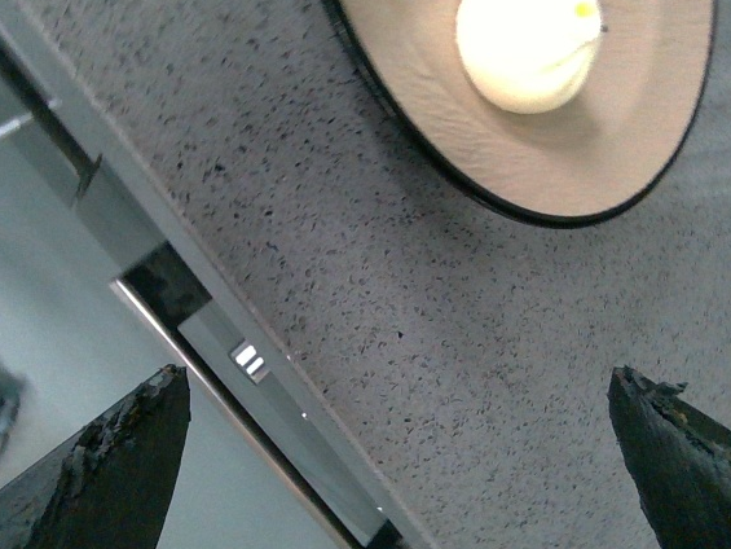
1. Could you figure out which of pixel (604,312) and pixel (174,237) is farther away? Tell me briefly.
Probably pixel (604,312).
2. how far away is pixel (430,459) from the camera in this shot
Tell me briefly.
Estimated at 225 mm.
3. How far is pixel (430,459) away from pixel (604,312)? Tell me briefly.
Estimated: 137 mm.
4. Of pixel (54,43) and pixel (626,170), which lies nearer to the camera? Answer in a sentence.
It looks like pixel (54,43) is nearer.
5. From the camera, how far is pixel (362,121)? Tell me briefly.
Around 202 mm.
